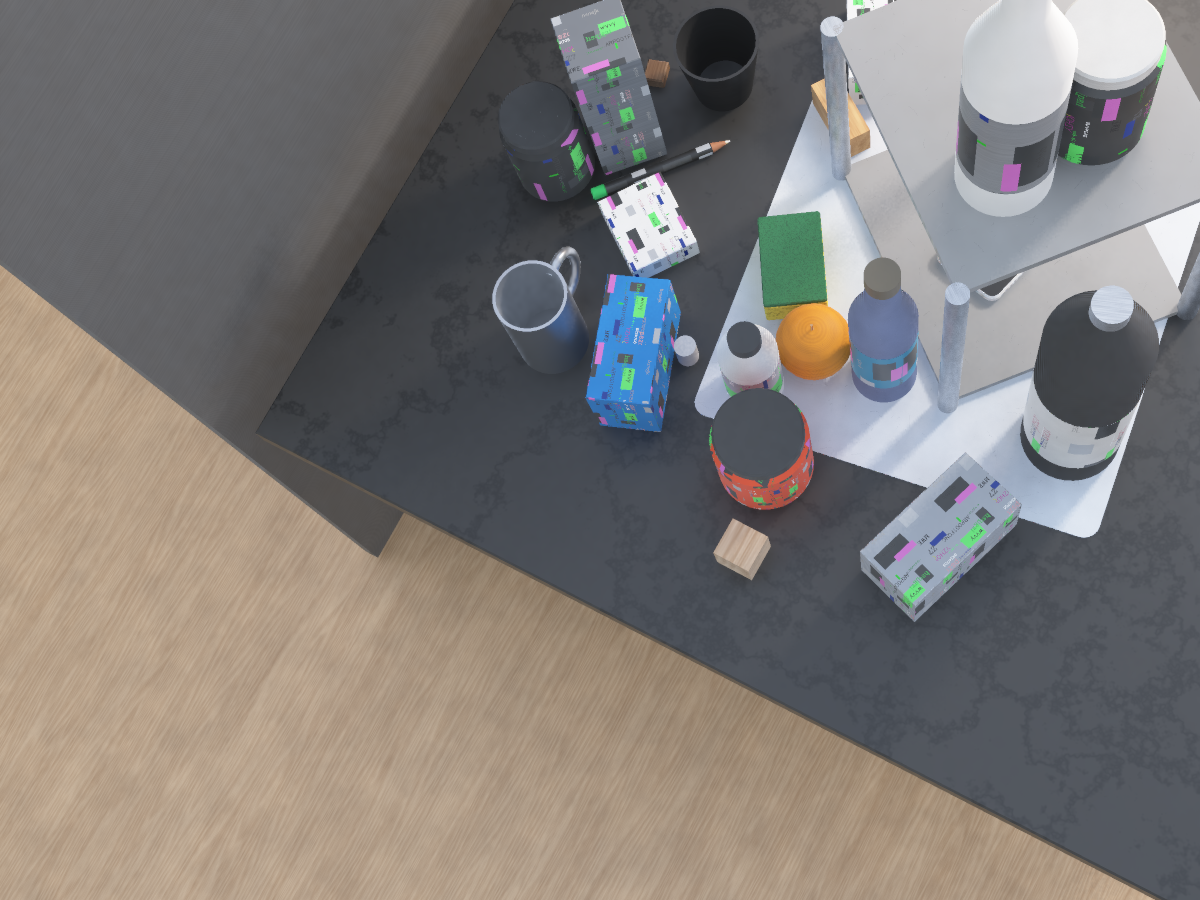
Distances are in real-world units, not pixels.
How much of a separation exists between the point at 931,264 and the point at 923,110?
0.845 feet

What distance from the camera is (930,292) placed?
5.084 ft

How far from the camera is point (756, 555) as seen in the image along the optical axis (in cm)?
147.6

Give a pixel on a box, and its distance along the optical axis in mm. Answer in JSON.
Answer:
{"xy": [940, 536], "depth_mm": 1416}

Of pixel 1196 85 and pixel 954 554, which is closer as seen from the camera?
pixel 954 554

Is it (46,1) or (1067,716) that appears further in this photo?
(1067,716)

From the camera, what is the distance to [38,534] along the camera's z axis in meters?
2.34

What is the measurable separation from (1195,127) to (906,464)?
1.295 ft

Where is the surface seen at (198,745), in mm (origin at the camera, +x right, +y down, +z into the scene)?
(-536, 394, 2205)

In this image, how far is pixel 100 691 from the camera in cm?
225.1

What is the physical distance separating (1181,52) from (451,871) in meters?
1.29

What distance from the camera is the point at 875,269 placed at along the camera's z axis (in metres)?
1.33

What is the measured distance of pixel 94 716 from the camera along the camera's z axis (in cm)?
224.2

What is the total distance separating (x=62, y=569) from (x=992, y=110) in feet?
5.28

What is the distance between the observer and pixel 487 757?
213.4 centimetres

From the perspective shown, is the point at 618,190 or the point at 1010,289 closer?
the point at 1010,289

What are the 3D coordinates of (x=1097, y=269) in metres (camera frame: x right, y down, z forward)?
(0.460, -0.167, 1.529)

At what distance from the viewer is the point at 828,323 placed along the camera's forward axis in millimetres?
1500
